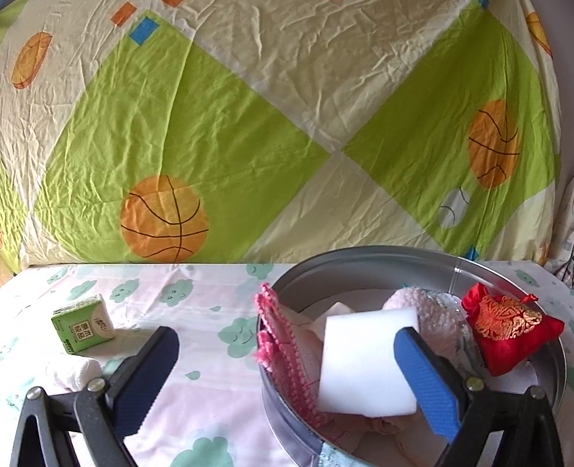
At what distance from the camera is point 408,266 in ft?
0.963

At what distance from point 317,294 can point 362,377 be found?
17.2 cm

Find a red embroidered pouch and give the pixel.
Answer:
(510,332)

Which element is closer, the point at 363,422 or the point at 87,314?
the point at 363,422

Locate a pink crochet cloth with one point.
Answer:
(281, 357)

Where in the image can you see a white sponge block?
(360, 359)

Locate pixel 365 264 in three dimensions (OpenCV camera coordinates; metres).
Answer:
(0.093, 0.036, 0.296)

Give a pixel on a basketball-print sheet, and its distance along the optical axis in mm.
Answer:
[250,135], 312 mm

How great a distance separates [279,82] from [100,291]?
0.398 meters

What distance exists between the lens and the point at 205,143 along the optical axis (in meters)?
0.311

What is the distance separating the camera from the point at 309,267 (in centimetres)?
26.2

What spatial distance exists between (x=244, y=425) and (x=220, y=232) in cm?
27.5

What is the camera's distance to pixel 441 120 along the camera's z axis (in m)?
0.324

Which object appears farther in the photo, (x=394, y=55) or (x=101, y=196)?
(x=101, y=196)

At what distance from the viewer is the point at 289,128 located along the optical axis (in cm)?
31.3

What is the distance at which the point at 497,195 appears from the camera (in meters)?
0.352

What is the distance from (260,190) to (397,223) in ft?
0.713

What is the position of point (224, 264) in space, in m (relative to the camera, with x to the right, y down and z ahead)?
(-0.097, 0.047, 0.397)

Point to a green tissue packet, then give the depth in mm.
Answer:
(82, 324), 197 mm

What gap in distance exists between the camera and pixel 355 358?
0.394ft

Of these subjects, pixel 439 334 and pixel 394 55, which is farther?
pixel 394 55

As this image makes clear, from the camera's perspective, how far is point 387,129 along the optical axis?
0.326 meters

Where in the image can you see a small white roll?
(74, 372)
